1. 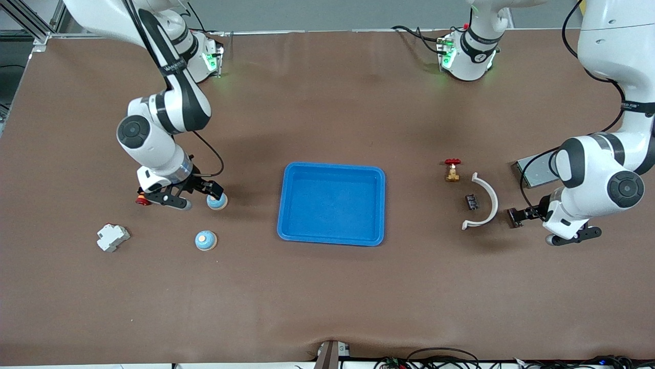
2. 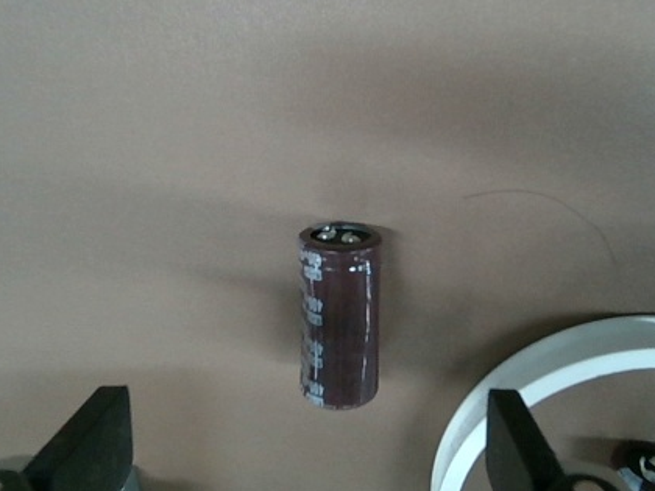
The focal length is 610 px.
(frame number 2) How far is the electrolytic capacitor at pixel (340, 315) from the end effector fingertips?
47 millimetres
